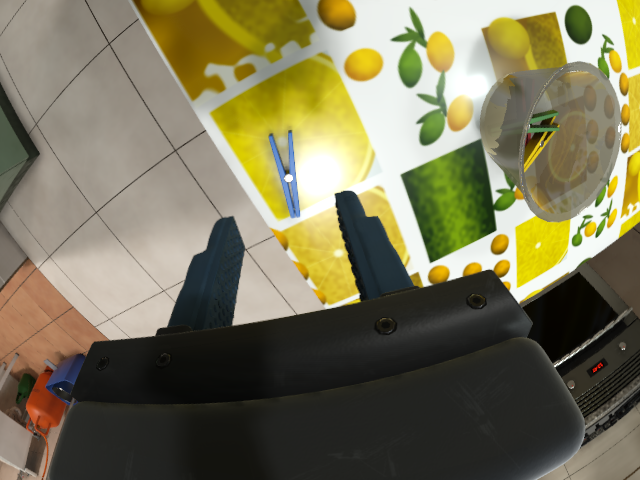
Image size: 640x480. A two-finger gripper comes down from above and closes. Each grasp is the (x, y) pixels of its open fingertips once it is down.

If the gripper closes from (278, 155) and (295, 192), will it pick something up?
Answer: No

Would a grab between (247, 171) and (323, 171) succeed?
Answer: Yes

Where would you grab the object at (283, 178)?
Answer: [[266, 176], [309, 172]]

